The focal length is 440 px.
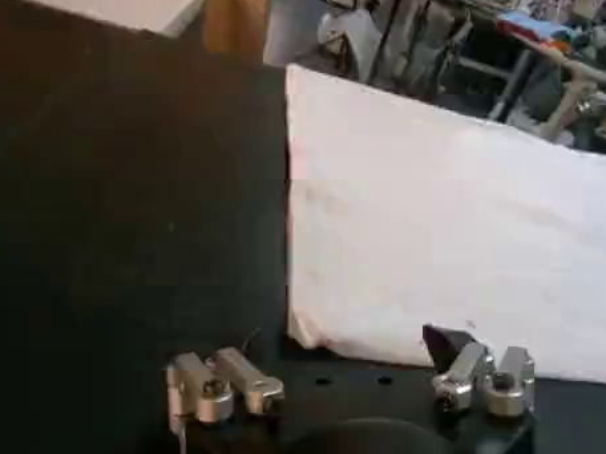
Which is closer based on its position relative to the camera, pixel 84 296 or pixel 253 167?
pixel 84 296

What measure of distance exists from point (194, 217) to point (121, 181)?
6.8 centimetres

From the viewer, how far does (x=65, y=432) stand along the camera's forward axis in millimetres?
195

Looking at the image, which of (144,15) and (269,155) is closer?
(269,155)

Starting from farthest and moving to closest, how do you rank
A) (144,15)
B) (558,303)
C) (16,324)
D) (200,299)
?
(144,15), (558,303), (200,299), (16,324)

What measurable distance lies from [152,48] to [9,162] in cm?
30.9

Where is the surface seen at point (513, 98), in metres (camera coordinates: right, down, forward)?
(1.215, -0.738, 2.471)

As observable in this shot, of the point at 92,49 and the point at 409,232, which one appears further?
the point at 92,49

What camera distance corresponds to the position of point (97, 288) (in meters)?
0.263

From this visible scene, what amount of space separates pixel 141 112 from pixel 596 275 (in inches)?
18.45

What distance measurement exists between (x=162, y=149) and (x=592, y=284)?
40.5 centimetres

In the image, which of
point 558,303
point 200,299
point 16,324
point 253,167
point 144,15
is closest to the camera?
point 16,324

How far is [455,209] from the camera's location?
431 millimetres

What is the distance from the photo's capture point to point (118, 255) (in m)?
0.289

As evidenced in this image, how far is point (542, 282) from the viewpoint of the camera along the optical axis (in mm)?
364

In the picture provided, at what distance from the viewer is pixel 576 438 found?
0.808 ft

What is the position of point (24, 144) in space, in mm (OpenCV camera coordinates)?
(-223, -67, 362)

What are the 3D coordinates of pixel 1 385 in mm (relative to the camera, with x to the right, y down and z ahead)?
(-138, 73, 206)

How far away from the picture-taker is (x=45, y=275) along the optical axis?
0.263 metres

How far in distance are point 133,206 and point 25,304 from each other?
0.356ft

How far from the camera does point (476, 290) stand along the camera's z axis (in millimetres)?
336

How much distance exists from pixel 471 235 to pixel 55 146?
36.8cm

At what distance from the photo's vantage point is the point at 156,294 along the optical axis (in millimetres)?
270
